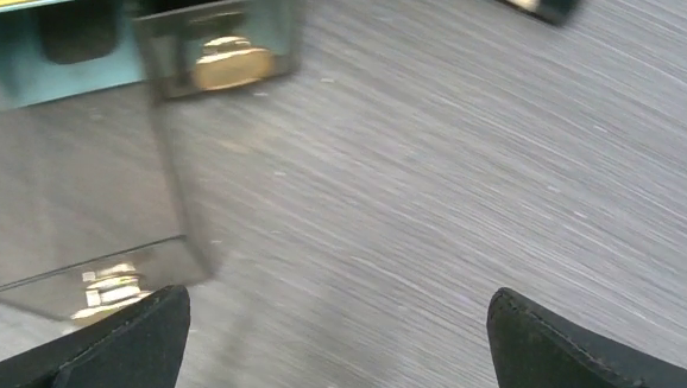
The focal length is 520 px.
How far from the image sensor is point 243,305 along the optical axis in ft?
0.87

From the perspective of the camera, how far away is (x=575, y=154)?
0.32m

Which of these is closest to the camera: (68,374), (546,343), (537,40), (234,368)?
(68,374)

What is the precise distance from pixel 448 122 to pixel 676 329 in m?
0.18

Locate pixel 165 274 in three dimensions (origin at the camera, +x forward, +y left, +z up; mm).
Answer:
(233, 81, -37)

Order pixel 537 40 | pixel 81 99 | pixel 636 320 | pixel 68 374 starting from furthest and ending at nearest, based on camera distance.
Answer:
pixel 537 40, pixel 81 99, pixel 636 320, pixel 68 374

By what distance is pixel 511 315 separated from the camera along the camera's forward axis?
4.97 inches

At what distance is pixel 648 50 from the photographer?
0.36 m

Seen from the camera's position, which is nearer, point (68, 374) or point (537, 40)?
point (68, 374)

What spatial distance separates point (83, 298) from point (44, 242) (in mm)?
69

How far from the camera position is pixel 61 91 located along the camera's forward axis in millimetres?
297

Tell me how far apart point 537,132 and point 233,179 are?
18.9cm

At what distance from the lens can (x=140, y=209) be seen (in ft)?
0.92

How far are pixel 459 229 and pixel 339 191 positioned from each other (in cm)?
7.2

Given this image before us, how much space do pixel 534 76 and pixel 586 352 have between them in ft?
0.93

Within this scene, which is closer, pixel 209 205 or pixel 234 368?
pixel 234 368

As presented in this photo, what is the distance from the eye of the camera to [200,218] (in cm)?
28.1

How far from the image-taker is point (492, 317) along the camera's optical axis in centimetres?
14.4

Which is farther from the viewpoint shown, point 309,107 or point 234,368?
point 309,107

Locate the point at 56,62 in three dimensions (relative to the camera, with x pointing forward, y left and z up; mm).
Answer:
(301, 165, 75)

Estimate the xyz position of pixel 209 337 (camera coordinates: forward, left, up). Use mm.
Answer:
(256, 68, -73)

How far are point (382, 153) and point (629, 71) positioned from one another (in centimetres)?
18.3

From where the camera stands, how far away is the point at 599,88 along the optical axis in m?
0.34
